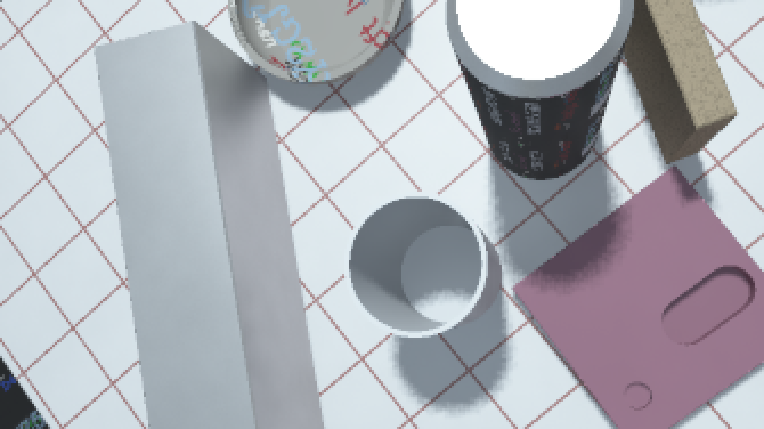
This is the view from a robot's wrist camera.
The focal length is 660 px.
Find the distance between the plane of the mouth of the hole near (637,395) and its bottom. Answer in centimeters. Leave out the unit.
0.4
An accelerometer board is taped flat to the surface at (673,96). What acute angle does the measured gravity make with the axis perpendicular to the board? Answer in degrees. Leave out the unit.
89
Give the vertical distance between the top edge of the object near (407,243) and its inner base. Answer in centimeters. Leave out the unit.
8.2
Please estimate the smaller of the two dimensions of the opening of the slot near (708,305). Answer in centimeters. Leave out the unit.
2.1
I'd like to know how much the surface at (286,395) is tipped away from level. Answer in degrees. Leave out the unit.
90
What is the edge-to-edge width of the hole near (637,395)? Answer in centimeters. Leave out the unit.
1.2
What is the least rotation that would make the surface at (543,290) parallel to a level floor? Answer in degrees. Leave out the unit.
0
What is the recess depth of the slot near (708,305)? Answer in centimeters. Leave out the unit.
0.9
